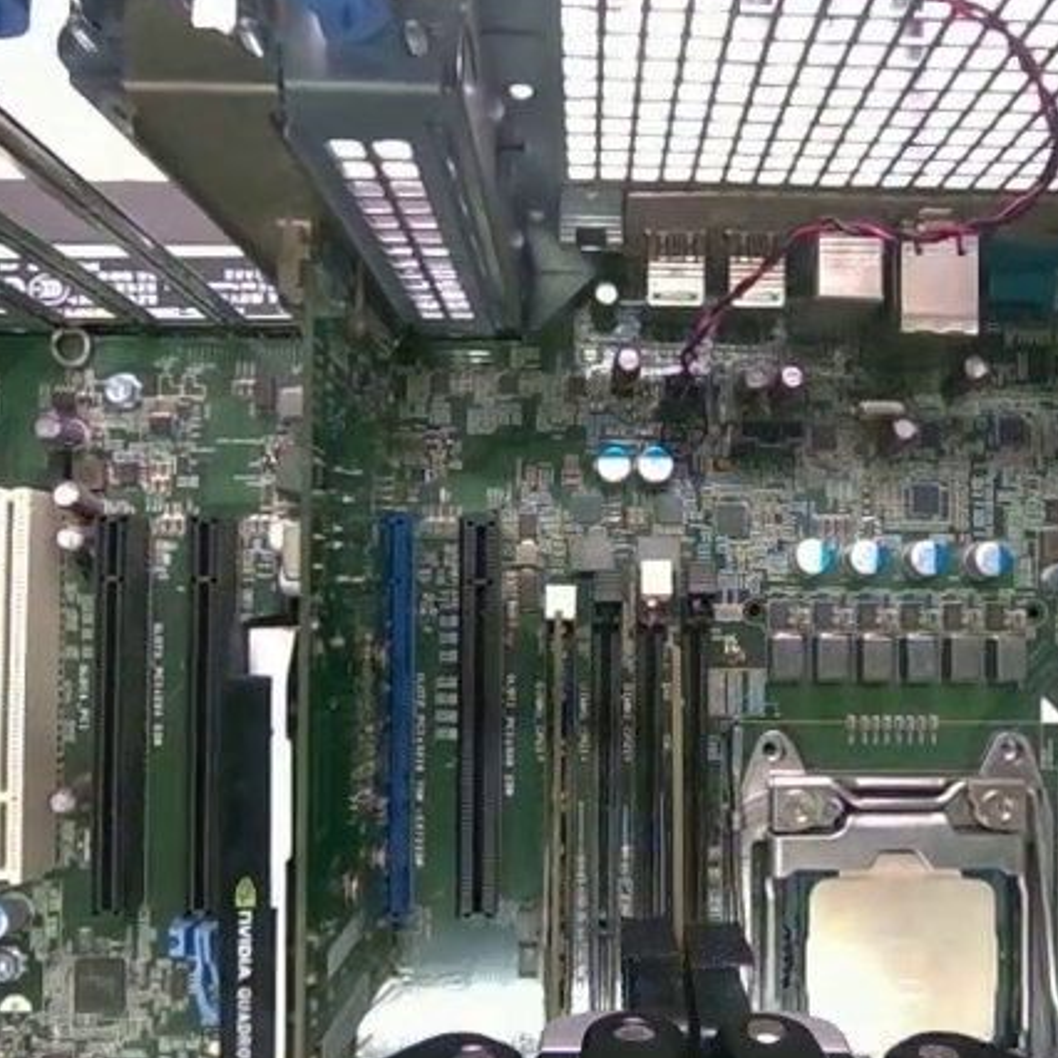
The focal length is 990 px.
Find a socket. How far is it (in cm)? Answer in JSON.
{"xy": [900, 935], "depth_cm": 22.2}
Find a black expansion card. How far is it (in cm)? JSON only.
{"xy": [257, 895], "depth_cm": 15.7}
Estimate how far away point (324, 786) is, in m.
0.166
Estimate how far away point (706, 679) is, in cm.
22.7
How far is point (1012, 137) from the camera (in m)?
0.175
